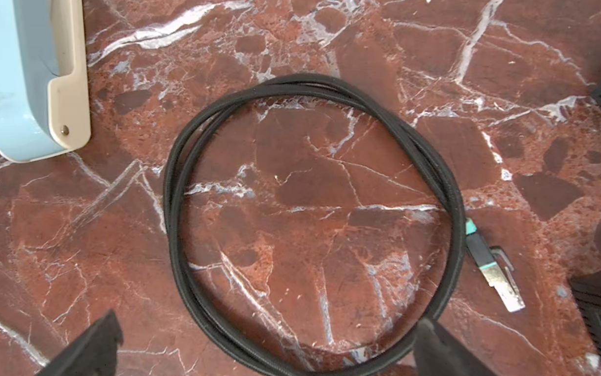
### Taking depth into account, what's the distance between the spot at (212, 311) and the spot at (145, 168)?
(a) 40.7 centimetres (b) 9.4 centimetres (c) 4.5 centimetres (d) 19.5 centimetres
b

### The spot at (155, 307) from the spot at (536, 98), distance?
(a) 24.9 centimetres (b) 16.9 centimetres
a

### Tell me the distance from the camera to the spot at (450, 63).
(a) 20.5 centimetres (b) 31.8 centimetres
a

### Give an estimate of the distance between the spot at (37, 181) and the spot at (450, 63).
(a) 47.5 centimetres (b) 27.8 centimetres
b

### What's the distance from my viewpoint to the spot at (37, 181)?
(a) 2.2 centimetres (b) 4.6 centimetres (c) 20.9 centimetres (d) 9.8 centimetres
c

